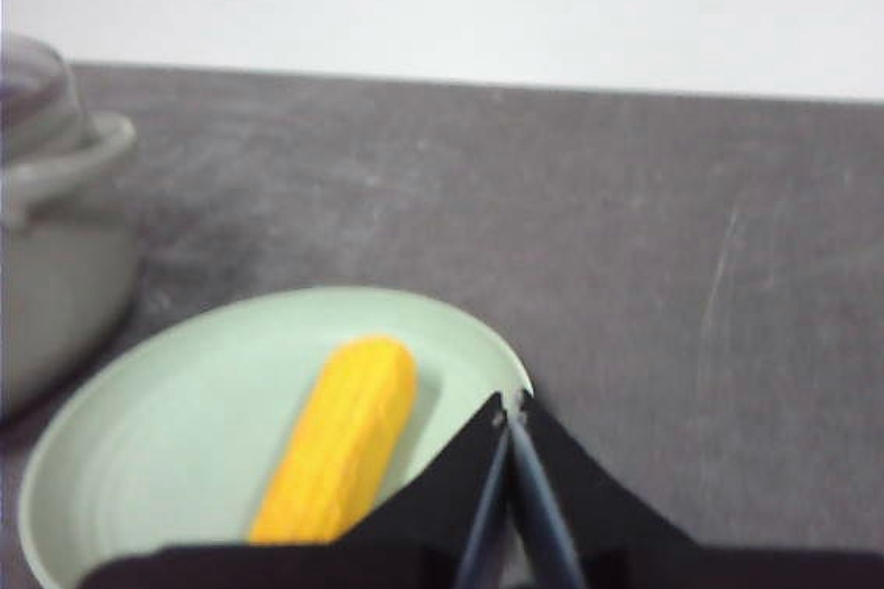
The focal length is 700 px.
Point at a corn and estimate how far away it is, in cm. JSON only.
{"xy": [328, 479], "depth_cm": 25.2}
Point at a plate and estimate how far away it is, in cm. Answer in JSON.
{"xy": [161, 454], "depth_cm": 30.8}
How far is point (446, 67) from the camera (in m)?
0.794
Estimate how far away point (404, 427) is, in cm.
32.3
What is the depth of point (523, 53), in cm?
76.9
